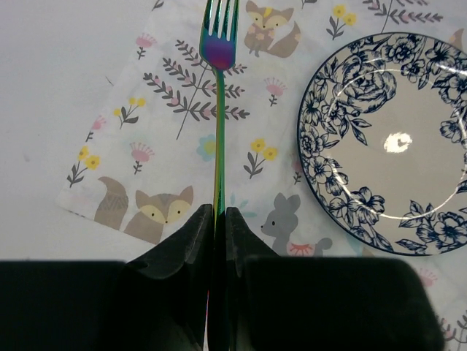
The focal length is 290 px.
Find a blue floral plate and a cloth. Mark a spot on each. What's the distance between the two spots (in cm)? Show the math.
Blue floral plate: at (383, 116), depth ≈ 28.2 cm
Cloth: at (141, 172), depth ≈ 27.2 cm
Gap across the image ≈ 24.3 cm
Depth gap = 28.2 - 27.2 = 1.0 cm
Distance = √(gap across the image² + depth gap²) = √(24.3² + 1.0²) = 24.3 cm
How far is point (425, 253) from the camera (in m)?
0.252
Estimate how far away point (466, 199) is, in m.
0.273
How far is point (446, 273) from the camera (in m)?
0.270
